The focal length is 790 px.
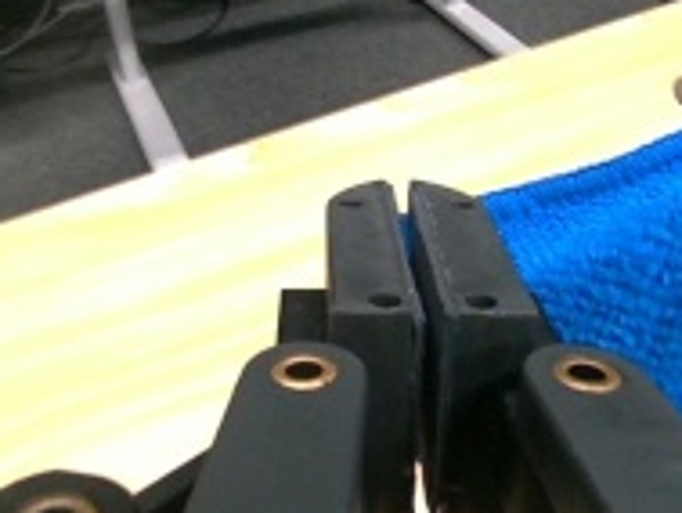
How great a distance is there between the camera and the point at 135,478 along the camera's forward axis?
0.798ft

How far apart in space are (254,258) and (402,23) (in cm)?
153.7

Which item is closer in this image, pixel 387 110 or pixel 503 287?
pixel 503 287

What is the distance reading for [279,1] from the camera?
184.1cm

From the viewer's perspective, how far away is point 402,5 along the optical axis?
1810 millimetres

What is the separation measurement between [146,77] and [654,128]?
1.33 metres

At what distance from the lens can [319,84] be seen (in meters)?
1.58

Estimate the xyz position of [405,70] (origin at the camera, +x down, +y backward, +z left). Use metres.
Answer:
(-0.385, -1.603, -0.134)

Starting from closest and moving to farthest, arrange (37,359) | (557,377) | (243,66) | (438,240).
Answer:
(557,377) < (438,240) < (37,359) < (243,66)

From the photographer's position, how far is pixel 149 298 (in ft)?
0.97

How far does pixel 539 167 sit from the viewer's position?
345 millimetres

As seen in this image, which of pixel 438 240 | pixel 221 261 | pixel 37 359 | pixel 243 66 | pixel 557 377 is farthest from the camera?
pixel 243 66

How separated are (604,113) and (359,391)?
33.5 centimetres

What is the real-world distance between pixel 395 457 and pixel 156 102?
58.06 inches

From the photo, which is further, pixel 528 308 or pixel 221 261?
pixel 221 261

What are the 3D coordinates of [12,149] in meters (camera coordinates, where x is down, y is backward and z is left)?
(-0.201, -1.447, 0.618)

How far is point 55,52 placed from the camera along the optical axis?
1718 mm

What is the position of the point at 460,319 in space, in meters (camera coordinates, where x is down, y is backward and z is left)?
(0.006, -0.078, -0.012)

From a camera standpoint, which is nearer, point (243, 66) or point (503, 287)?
point (503, 287)

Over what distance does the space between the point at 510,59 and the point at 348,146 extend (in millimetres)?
113

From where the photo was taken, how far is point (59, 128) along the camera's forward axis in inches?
58.95

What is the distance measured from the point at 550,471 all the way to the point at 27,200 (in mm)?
1393

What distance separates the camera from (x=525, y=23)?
5.739 ft
